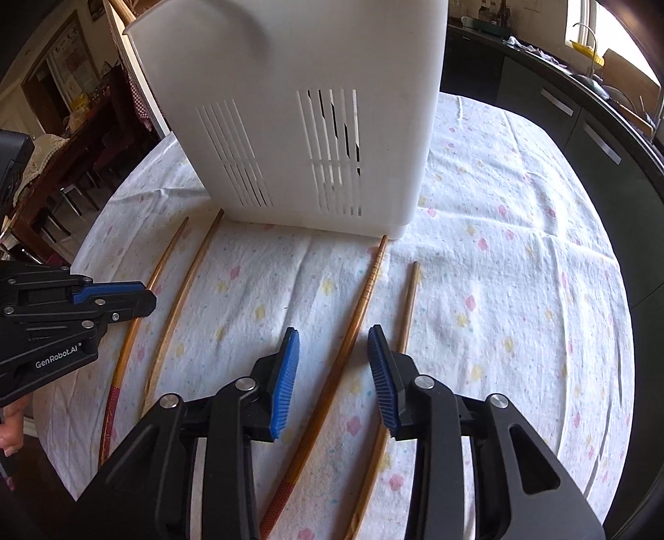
Query: Estimate, in the real 3D scene, the distance from the spot at (x=255, y=478) to the spot at (x=147, y=308).
A) 128 millimeters
B) 53 millimeters
C) 198 millimeters
D) 83 millimeters
Result: A)
Query: Range to the spot at (x=499, y=140)?
A) 212 millimeters
B) 1583 millimeters
C) 810 millimeters
D) 414 millimeters
Result: A)
Query: how far between the spot at (x=477, y=377) and the spot at (x=499, y=140)
A) 149 millimeters
B) 256 millimeters
C) 439 millimeters
Result: B)
Query: Give me the depth of the spot at (x=539, y=349).
A) 50 millimeters
B) 519 millimeters
C) 238 millimeters
D) 109 millimeters
Result: D)
Query: Work out how far the spot at (x=539, y=349) is from the spot at (x=242, y=115).
A) 201 millimeters
B) 351 millimeters
Result: A)
Query: distance camera the spot at (x=242, y=115)
A) 973 millimeters
B) 205 millimeters
C) 447 millimeters
D) 94 millimeters
Result: D)
